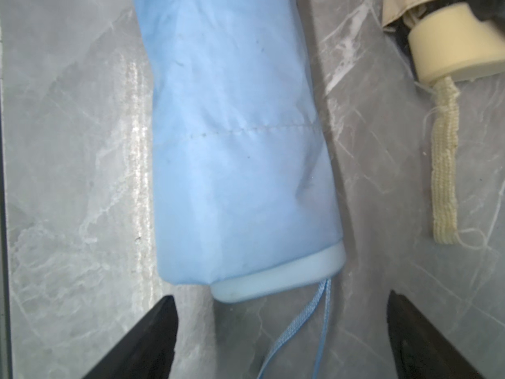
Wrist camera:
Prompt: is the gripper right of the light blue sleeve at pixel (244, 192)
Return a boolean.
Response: True

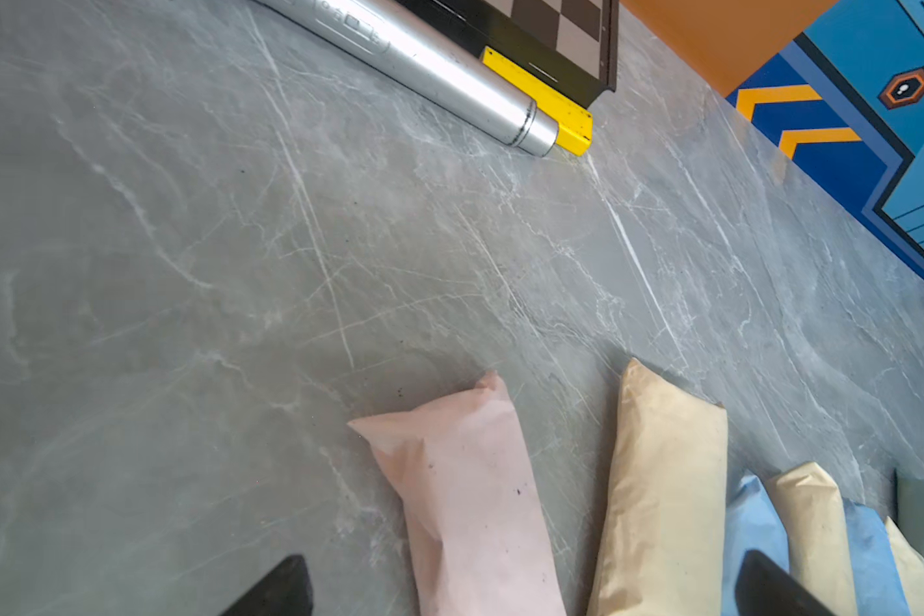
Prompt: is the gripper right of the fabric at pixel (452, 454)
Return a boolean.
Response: True

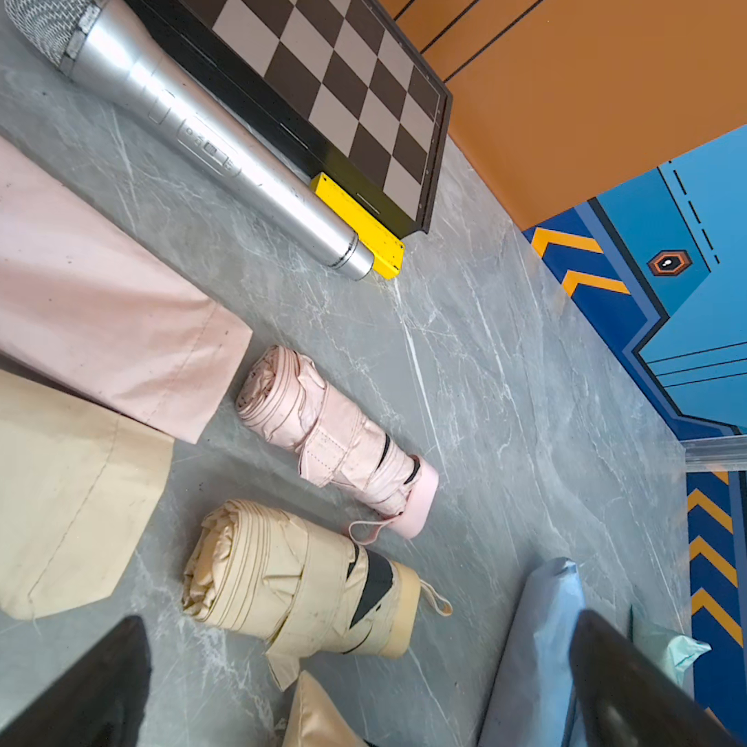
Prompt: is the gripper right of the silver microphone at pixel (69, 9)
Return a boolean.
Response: True

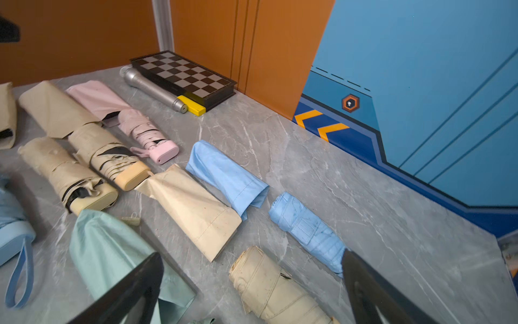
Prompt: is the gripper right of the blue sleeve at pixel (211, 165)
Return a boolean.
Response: True

